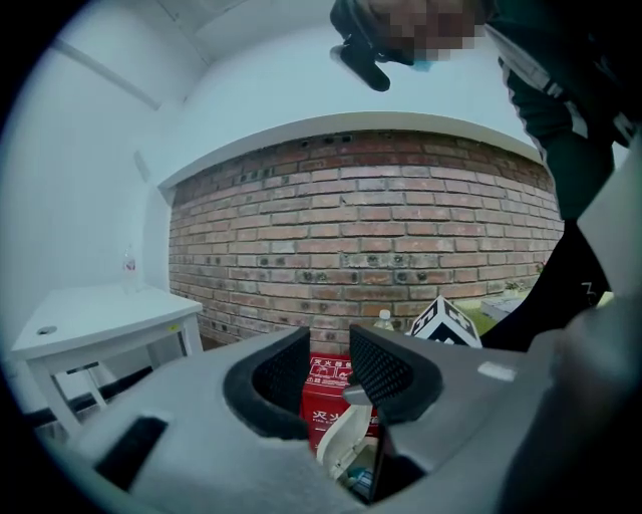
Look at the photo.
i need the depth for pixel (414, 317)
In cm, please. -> 48.2
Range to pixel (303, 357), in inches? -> 3.8
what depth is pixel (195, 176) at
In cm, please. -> 74.3
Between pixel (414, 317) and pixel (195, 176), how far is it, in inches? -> 55.7
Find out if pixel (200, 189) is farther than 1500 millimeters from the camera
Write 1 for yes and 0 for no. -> 0
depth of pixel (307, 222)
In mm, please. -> 575
